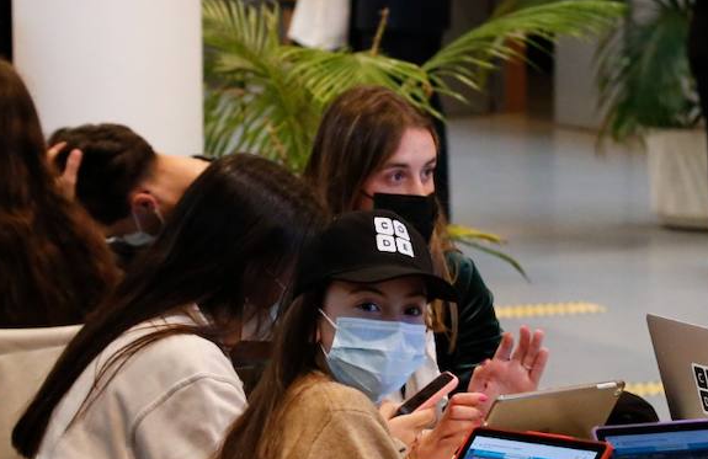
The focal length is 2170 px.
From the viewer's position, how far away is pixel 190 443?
327 cm

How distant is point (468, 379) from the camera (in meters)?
4.30

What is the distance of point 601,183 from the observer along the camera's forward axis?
1285cm

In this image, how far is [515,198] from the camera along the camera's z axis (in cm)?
1218

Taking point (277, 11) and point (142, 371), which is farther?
point (277, 11)

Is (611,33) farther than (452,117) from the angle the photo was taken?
No

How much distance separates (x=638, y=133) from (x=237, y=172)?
776 cm

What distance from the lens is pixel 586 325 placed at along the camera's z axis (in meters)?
8.16

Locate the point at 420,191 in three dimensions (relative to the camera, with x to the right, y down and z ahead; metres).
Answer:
(0.13, -0.08, 4.32)

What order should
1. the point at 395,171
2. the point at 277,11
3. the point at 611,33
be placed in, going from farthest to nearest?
the point at 611,33
the point at 277,11
the point at 395,171

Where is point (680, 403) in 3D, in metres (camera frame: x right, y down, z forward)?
(0.57, 0.30, 3.76)

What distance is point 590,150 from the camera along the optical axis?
14.8 m

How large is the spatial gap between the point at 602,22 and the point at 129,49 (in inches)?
88.0

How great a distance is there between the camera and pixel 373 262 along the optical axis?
2914 mm

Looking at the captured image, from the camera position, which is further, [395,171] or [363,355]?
[395,171]

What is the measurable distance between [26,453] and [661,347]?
111 cm

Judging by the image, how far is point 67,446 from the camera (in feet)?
10.9

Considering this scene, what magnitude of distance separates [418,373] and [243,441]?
1.26m

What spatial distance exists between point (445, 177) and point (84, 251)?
3968mm

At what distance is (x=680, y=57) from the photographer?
10300 millimetres

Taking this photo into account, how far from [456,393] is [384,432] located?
1.28m

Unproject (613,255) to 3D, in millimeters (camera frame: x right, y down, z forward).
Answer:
(1195, 119, 9962)

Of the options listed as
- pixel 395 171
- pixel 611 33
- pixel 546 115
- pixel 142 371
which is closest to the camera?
pixel 142 371
